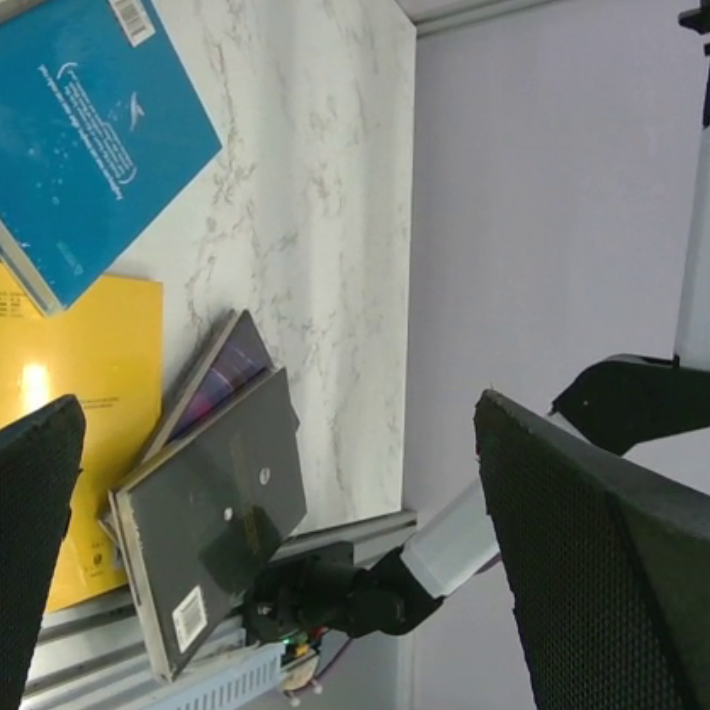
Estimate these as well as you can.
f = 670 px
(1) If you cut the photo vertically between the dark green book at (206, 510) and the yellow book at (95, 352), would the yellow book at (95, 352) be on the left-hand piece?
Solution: yes
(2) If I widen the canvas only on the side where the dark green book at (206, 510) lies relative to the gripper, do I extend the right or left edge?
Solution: left
